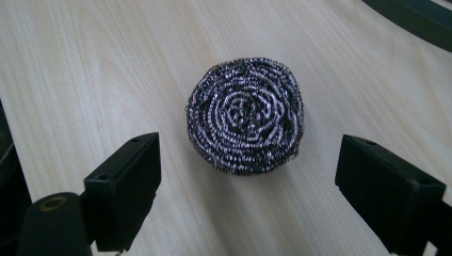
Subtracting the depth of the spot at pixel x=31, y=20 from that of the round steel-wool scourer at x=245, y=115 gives -5.2 centimeters.
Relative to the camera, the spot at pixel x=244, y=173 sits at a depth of 11.0 centimeters.
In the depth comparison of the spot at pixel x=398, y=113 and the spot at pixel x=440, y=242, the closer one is the spot at pixel x=440, y=242.
